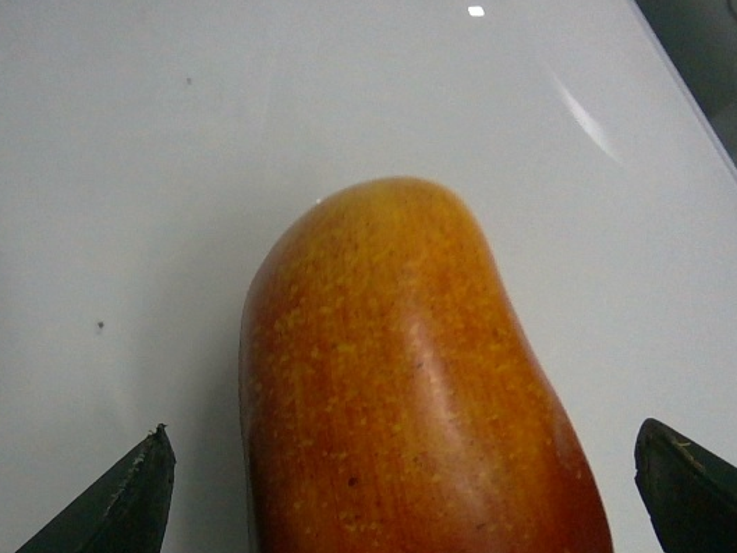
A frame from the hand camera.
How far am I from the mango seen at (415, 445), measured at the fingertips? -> Roughly 24 mm.
